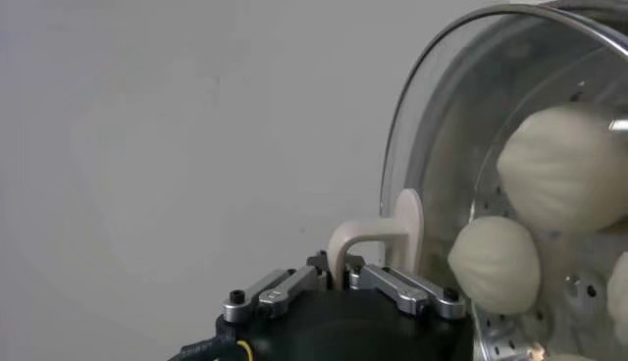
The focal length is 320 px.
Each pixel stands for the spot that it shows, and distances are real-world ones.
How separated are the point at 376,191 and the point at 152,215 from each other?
360mm

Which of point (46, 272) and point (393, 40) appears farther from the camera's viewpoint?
point (46, 272)

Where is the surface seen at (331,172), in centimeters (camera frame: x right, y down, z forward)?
(2.2, -1.8, 50.7)

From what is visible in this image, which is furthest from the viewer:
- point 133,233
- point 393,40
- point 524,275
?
point 133,233

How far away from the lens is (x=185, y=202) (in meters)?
0.51

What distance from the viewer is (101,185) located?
0.51m

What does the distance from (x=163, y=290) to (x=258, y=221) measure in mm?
201

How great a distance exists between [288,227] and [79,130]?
35.8 centimetres

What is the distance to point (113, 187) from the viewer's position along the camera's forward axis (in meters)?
0.51

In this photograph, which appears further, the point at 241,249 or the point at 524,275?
the point at 241,249

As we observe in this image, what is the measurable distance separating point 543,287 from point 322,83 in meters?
0.37

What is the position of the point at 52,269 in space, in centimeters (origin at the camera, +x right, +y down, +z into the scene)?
(-43.9, 14.2, 52.8)

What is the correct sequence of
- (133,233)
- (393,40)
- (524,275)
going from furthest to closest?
(133,233)
(393,40)
(524,275)

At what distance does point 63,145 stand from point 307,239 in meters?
0.41

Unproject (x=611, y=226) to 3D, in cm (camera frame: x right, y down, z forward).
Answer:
(17.8, 2.6, 19.3)

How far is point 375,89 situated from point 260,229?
0.923 ft

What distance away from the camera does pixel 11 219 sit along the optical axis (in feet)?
1.70

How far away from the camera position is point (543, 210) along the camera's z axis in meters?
0.20

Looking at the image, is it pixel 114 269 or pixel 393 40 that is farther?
pixel 114 269

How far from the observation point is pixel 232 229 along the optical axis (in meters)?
0.52

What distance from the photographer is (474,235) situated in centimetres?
25.9

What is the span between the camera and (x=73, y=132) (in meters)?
0.50

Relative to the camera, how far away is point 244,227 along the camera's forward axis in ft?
1.70
